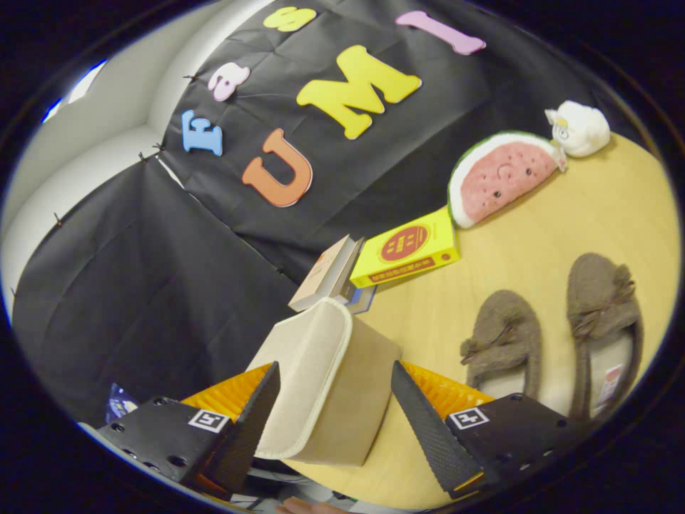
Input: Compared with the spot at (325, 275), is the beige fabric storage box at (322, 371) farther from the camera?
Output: no
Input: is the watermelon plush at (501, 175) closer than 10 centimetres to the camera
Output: no
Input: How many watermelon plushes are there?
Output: Just one.
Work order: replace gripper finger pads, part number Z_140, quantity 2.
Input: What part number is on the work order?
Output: The part number is Z_140.
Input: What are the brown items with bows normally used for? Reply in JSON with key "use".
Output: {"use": "wearing on the feet"}
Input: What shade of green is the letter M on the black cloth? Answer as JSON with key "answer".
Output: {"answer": "The letter M is not green; it is yellow."}
